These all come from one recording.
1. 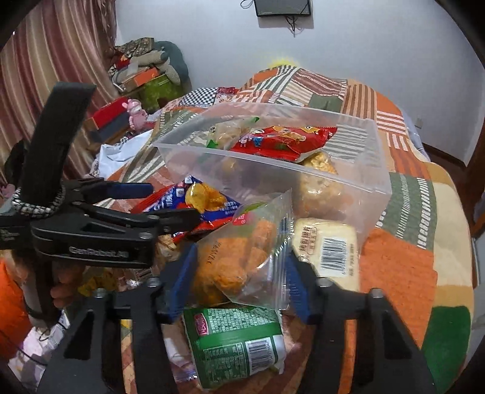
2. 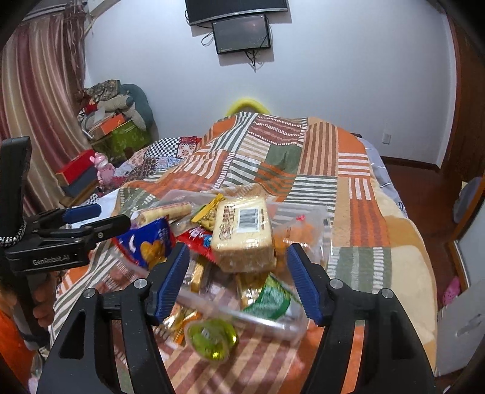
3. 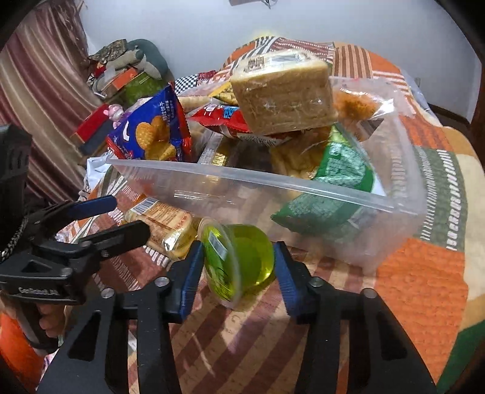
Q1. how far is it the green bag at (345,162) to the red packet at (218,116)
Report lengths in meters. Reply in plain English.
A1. About 0.102 meters.

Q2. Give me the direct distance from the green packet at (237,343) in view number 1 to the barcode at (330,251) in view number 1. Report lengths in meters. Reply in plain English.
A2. They're about 0.086 meters apart.

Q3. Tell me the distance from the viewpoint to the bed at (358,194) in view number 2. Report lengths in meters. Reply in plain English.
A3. The depth is 0.388 meters.

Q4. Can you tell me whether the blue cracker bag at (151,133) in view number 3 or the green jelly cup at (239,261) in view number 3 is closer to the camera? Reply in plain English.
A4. The nearer one is the green jelly cup.

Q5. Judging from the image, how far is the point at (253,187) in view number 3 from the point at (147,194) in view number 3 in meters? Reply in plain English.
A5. It's about 0.146 meters.

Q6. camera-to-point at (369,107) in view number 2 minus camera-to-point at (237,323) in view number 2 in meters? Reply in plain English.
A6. Roughly 0.940 meters farther from the camera.

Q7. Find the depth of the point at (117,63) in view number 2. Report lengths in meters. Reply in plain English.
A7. About 1.180 meters.

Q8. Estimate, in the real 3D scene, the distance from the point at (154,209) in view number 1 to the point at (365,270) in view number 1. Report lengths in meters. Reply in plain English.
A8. Around 0.204 meters, point to point.

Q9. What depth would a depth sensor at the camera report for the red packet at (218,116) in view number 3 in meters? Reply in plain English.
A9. I'd say 0.139 meters.

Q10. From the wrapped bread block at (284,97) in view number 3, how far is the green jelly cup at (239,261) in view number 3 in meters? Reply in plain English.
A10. Straight line: 0.093 meters.

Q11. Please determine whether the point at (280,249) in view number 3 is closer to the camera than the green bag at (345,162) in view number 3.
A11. nope

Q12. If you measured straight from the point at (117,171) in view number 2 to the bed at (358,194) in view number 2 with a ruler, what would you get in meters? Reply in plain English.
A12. About 1.163 meters.

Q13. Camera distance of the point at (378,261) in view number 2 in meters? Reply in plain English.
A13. Somewhere near 0.197 meters.

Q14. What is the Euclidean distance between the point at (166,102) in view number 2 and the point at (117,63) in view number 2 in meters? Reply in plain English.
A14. About 0.764 meters apart.

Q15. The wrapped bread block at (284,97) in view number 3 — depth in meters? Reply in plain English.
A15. Approximately 0.088 meters.

